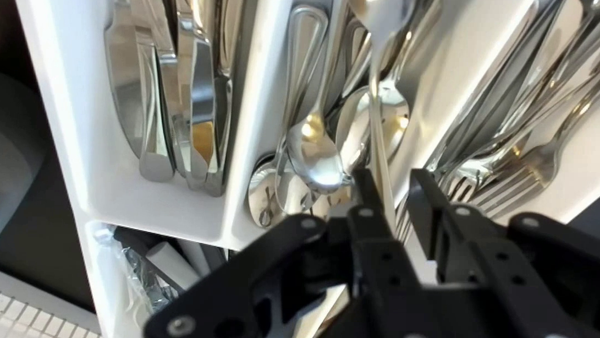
<question>What's the depth to point (404, 92)?
(1) 0.468 meters
(2) 0.218 meters
(3) 1.005 meters</question>
<answer>2</answer>
<question>Which is the more distant of point (165, 327) and point (524, 72)?
(1) point (165, 327)
(2) point (524, 72)</question>
<answer>2</answer>
<question>For this image, is the white tray located at (66, 82) less than 0.1 meters away from the camera?
(1) Yes
(2) No</question>
<answer>2</answer>
<question>closer to camera: point (364, 226) or point (395, 188)?
(1) point (364, 226)
(2) point (395, 188)</question>
<answer>1</answer>
<question>Looking at this photo, what's the depth of point (84, 176)?
(1) 0.128 meters
(2) 0.252 meters
(3) 0.065 meters
(4) 0.493 meters</question>
<answer>2</answer>
<question>What's the depth of point (149, 128) in this frame?
(1) 0.123 meters
(2) 0.257 meters</question>
<answer>2</answer>
<question>Using depth, how far is the white tray located at (66, 82) from point (404, 92)?
(1) 0.172 meters
(2) 0.105 meters</question>
<answer>1</answer>
